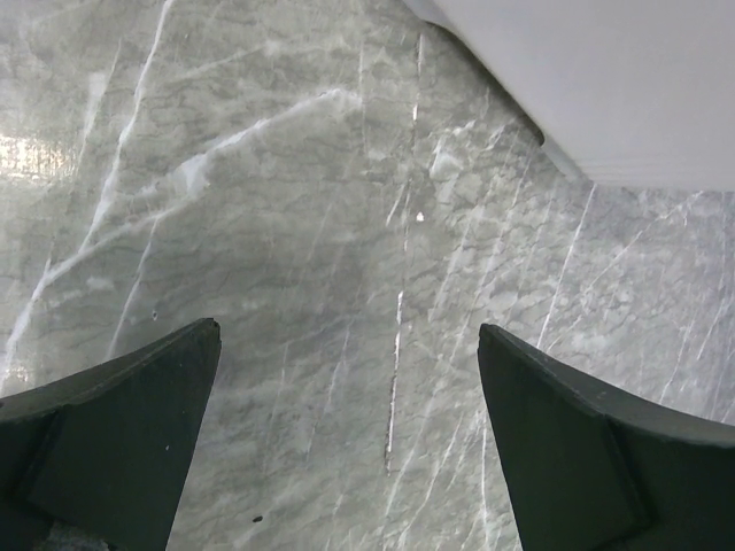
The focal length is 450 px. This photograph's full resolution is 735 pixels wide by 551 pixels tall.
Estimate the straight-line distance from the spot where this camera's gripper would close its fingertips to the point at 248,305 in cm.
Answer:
7.1

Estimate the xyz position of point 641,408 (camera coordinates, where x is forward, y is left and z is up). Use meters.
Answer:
(0.080, -0.049, -0.023)

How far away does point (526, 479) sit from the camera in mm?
104

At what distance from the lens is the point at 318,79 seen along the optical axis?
0.686ft

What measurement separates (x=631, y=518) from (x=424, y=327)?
0.643 feet

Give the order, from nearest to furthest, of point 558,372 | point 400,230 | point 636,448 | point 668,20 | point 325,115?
point 636,448, point 558,372, point 668,20, point 325,115, point 400,230

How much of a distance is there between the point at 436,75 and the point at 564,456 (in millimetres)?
218

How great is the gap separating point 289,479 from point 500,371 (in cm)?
14.5

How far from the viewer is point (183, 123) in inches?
7.07

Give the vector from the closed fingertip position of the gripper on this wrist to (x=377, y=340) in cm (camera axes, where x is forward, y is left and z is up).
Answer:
(9.4, -1.2, -1.6)

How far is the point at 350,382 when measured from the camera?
9.34 inches

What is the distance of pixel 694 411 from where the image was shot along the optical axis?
48.7 centimetres

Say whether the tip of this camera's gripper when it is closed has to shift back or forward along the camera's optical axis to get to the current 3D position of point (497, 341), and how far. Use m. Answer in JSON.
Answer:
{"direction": "back", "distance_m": 0.023}

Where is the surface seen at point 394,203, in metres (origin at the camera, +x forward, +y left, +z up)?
(0.240, -0.015, 0.040)

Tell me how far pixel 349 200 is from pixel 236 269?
6.6cm

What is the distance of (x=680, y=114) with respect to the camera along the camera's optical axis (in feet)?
0.650

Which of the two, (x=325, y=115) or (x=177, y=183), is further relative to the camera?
(x=325, y=115)

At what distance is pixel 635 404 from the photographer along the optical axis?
3.23 inches

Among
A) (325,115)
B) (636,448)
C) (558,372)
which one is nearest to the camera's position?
(636,448)

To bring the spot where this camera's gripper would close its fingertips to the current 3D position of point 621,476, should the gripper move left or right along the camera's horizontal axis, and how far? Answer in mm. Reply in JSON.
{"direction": "right", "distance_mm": 43}

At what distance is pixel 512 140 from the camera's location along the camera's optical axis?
284mm

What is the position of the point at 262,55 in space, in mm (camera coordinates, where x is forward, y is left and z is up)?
(194, 45, 97)

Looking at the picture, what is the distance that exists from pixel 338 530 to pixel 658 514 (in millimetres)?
218

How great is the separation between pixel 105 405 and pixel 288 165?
0.144m

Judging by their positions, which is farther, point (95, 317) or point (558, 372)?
point (95, 317)

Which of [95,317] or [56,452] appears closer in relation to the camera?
[56,452]

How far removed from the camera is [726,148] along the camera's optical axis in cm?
20.5
